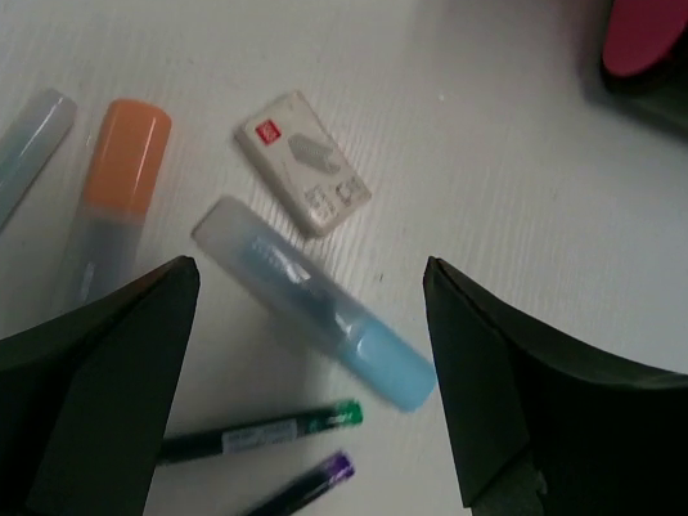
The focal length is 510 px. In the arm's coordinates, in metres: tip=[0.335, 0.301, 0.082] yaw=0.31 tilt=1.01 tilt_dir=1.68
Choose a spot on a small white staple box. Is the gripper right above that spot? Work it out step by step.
Small white staple box: at (297, 158)
Where the gripper would land: (274, 268)
Error right in the image ≈ 0.009 m
Error up in the image ≈ 0.044 m
Image right, in the arm's axes = (cos(yaw), sin(yaw)) = (cos(0.31), sin(0.31)) = (0.952, 0.305)
Image up, in the arm's axes = (-sin(yaw), cos(yaw)) = (-0.305, 0.952)
Move = error right * image right + error up * image up = 0.009 * (0.952, 0.305) + 0.044 * (-0.305, 0.952) = (-0.005, 0.045) m
Target = tip + move = (0.335, 0.301) + (-0.005, 0.045) = (0.330, 0.346) m
Length of the move = sqrt((-0.005)^2 + 0.045^2) = 0.045 m
Lined up (within 0.02 m)? 0.045 >= 0.02, so no
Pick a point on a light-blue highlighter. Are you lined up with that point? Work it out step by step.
Light-blue highlighter: at (280, 277)
Where the gripper would land: (274, 268)
Error right in the image ≈ 0.003 m
Error up in the image ≈ -0.003 m
Image right, in the arm's axes = (cos(yaw), sin(yaw)) = (cos(0.31), sin(0.31)) = (0.952, 0.305)
Image up, in the arm's axes = (-sin(yaw), cos(yaw)) = (-0.305, 0.952)
Move = error right * image right + error up * image up = 0.003 * (0.952, 0.305) + (-0.003) * (-0.305, 0.952) = (0.004, -0.002) m
Target = tip + move = (0.335, 0.301) + (0.004, -0.002) = (0.339, 0.299) m
Length of the move = sqrt(0.004^2 + (-0.002)^2) = 0.004 m
Lined up (within 0.02 m)? 0.004 < 0.02, so yes
